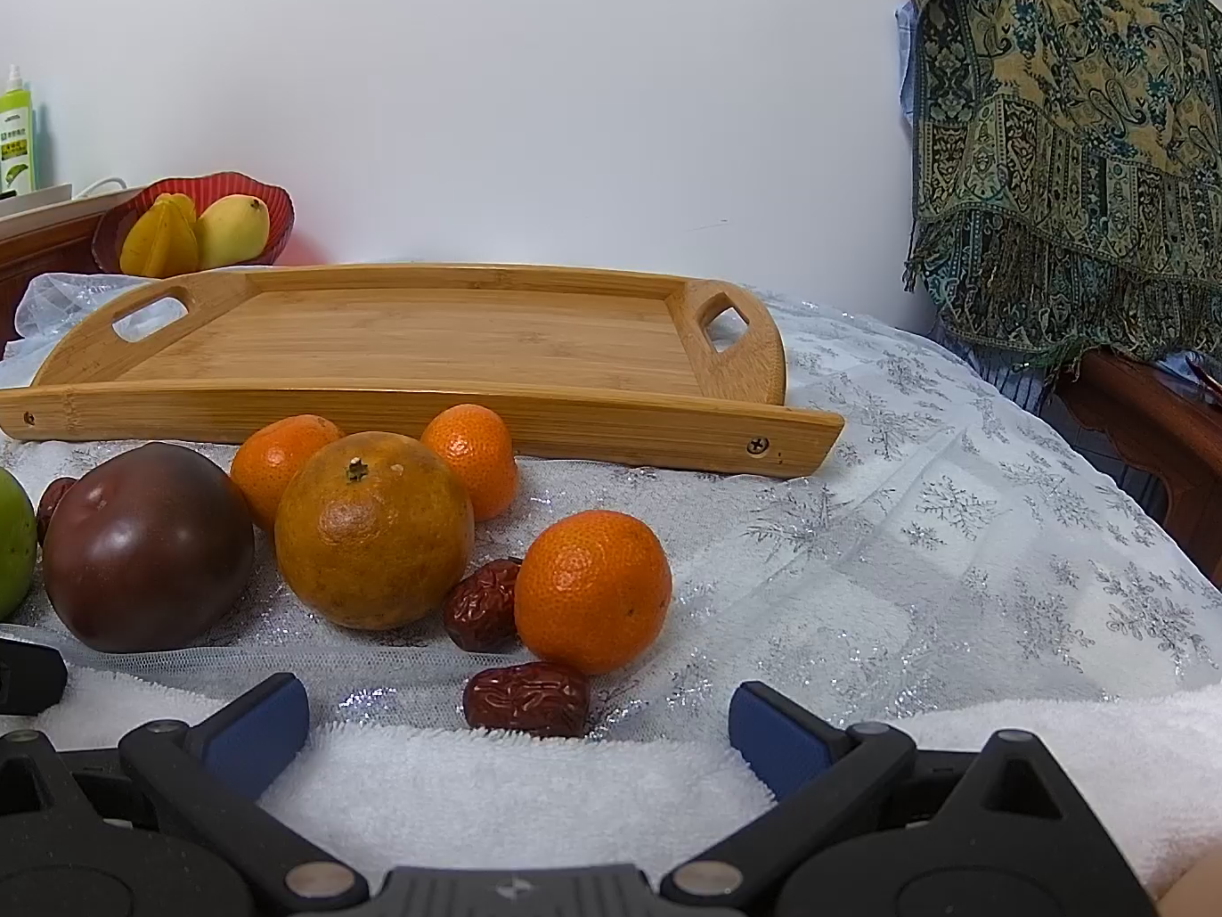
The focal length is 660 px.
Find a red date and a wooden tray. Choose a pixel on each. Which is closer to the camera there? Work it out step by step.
Red date: pixel (541, 699), depth: about 14.2 cm
Wooden tray: pixel (596, 364), depth: about 30.6 cm
Depths: 14.2 < 30.6
Closer to the camera: red date
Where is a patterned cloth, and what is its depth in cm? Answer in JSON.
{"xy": [1041, 260], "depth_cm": 49.8}
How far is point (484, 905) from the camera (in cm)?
5.3
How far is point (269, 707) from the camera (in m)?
0.11
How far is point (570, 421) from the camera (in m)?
0.23
